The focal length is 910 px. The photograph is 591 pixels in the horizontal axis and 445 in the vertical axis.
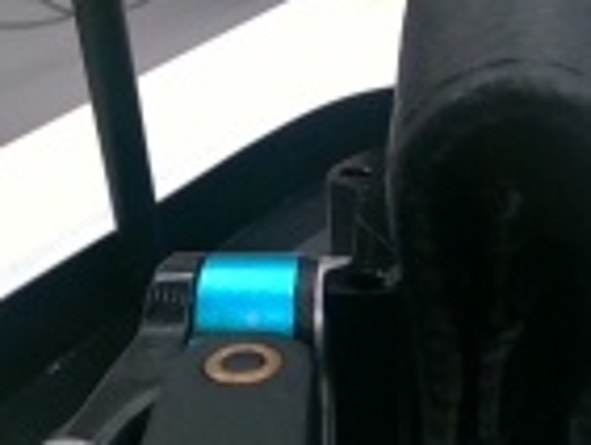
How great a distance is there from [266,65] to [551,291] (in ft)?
1.248

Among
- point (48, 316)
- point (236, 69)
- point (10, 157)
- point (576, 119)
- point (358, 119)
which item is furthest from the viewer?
point (236, 69)

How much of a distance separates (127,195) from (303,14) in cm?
27.5

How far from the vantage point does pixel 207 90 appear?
42.3cm

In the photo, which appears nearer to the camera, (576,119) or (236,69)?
(576,119)

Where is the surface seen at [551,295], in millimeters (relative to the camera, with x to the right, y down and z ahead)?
(19, 6, 67)

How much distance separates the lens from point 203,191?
0.291 meters

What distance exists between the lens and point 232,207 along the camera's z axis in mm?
303

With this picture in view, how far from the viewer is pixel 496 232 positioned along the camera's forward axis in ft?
0.216

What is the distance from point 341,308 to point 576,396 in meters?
0.022

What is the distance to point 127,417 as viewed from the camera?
78 mm

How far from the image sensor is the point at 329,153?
1.080ft

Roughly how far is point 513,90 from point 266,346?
0.030 metres

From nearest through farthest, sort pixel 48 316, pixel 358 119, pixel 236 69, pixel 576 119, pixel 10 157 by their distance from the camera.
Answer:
pixel 576 119
pixel 48 316
pixel 358 119
pixel 10 157
pixel 236 69

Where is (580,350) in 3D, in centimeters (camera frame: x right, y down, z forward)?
(2.2, 1.0, 6.8)

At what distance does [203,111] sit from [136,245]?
15.4 centimetres

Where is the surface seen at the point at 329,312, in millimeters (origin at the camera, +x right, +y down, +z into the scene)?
(3, 8, 83)

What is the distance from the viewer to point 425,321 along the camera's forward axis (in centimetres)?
7.0

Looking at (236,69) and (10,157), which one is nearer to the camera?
(10,157)

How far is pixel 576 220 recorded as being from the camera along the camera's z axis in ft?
0.211

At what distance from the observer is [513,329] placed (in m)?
0.068

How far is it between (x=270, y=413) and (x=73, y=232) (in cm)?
29.8

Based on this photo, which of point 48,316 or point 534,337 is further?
point 48,316
